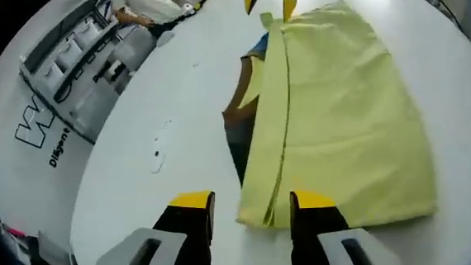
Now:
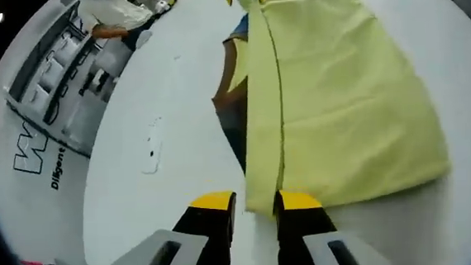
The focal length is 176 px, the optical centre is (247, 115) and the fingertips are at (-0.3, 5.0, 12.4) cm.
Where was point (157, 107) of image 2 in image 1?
[169, 110]
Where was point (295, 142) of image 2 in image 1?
[293, 166]
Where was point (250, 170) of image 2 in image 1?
[248, 183]
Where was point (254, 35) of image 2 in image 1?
[271, 55]
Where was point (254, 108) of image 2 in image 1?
[261, 128]
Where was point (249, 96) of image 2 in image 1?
[257, 115]
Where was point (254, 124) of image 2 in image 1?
[258, 142]
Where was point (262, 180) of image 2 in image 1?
[258, 194]
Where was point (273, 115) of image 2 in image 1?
[276, 138]
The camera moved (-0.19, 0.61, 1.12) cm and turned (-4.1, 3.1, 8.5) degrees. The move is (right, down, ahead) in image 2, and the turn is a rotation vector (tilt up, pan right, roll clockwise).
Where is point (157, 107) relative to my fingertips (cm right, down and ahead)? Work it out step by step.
In image 1: (169, 110)
Lens distortion: small
Without the rotation = (169, 110) rotated by (4.1, -3.1, -8.5) degrees = (156, 110)
Disparity in y = 110 − 107 = 3 px, too small to triangulate
Estimated depth ≈ 30.7 cm
Right of the camera ≈ -17.3 cm
Down from the camera ≈ -1.5 cm
Offset = (right, down, depth) − fingertips = (-17.3, -1.5, 30.7) − (-0.3, 5.0, 12.4) = (-17.0, -6.5, 18.3) cm
Between the fingers? no
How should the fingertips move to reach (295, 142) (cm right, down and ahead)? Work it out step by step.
In image 1: (293, 166)
Lens distortion: small
Without the rotation = (293, 166) rotated by (4.1, -3.1, -8.5) degrees = (288, 146)
Disparity in x = 288 − 295 = -7 px, too small to triangulate
Estimated depth ≈ 14.0 cm
Right of the camera ≈ 4.0 cm
Down from the camera ≈ 2.2 cm
Offset = (right, down, depth) − fingertips = (4.0, 2.2, 14.0) − (-0.3, 5.0, 12.4) = (4.3, -2.8, 1.6) cm
Between the fingers? no
